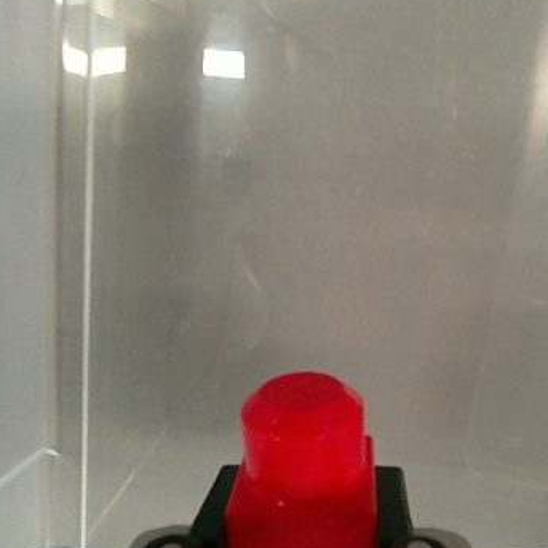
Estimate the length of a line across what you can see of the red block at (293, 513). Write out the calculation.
Actual size ≈ 3.1 cm
Edge pixels: (227, 513), (376, 513)
Apparent size = 376 - 227 = 149 px
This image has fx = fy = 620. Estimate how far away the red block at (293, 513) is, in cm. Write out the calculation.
Distance from the camera = focal length * actual size / apparent size = 620 * 3.1 / 149 = 12.9 cm
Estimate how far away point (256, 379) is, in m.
0.237
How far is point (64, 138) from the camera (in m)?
0.218
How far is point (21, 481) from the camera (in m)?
0.243
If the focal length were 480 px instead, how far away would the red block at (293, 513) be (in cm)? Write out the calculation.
Distance from the camera = focal length * actual size / apparent size = 480 * 3.1 / 149 = 10.0 cm
